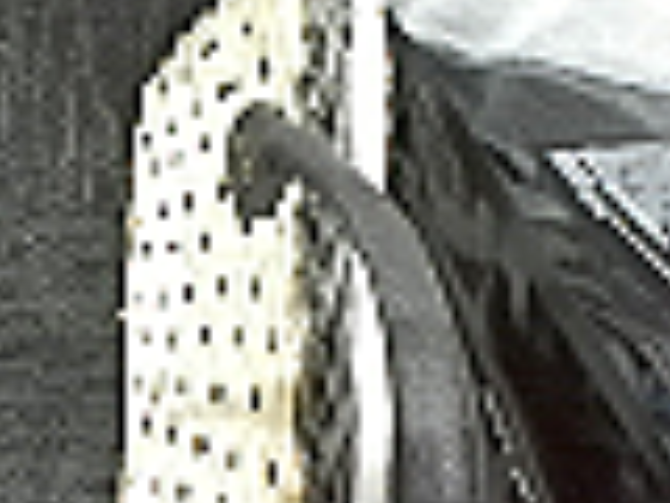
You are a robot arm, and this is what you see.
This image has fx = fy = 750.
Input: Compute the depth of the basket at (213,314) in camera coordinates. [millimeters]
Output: 226 millimeters
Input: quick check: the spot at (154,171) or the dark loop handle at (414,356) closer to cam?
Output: the dark loop handle at (414,356)
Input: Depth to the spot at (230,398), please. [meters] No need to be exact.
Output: 0.21 meters
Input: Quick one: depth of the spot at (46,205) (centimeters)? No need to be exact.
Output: 30 centimeters
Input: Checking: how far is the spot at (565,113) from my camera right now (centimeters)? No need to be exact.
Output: 25 centimeters
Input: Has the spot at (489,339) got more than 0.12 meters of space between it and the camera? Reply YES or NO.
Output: YES
